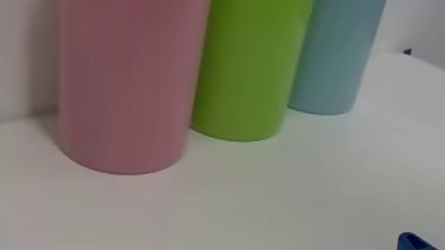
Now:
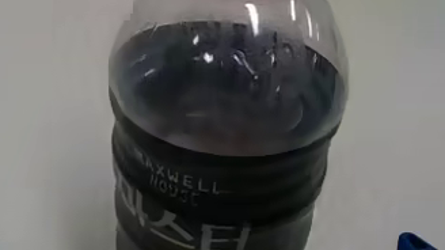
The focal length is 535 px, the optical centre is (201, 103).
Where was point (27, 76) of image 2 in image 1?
out of view
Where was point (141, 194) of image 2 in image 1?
out of view
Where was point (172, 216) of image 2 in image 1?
out of view
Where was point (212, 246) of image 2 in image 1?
out of view
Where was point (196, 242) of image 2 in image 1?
out of view
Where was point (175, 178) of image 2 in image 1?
out of view
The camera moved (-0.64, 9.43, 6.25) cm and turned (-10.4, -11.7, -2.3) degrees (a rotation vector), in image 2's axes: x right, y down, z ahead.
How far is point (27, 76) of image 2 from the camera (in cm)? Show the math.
Same point in image 1: out of view, so can't triangulate
Depth ≈ 35.2 cm
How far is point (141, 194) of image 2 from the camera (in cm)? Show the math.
Same point in image 1: out of view, so can't triangulate
Depth ≈ 15.4 cm
